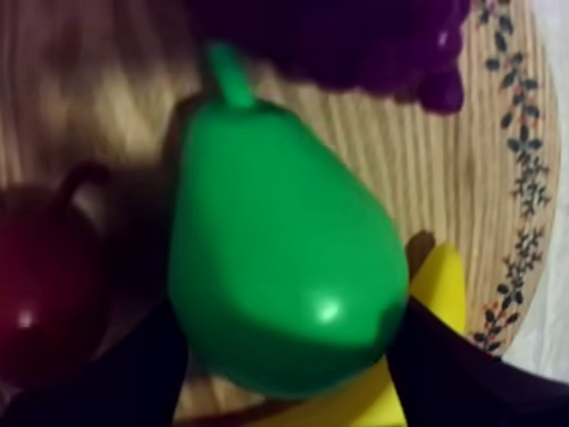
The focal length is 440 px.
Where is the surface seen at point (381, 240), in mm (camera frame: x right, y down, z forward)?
(24, 7, 107)

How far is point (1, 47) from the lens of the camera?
11.2 centimetres

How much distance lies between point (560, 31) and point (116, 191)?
21.9cm

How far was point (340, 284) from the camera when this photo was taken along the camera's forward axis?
0.097m

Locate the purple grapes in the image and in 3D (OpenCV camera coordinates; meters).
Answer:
(356, 47), at (0.018, -0.042, 0.104)

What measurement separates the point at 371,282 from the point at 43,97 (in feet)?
0.373

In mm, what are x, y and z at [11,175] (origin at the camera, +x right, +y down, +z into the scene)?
(-91, -13, 126)

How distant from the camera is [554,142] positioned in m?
0.173

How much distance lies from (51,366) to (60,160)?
66 mm

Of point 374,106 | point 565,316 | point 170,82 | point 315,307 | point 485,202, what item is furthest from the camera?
point 565,316

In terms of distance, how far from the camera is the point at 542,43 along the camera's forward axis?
158 millimetres

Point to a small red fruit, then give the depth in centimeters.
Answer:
(21, 296), 9.3 centimeters

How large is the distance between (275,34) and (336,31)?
16 millimetres

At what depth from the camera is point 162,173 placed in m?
0.141

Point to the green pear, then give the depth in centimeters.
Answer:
[282, 261], 9.7 centimeters

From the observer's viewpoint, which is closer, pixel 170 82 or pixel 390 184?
pixel 170 82

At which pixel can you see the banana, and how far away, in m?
(436, 284), 0.157 m

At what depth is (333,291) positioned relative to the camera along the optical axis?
96 millimetres

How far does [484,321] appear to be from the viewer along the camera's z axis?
0.190m

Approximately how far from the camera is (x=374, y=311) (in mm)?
100

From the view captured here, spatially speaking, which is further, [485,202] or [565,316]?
[565,316]
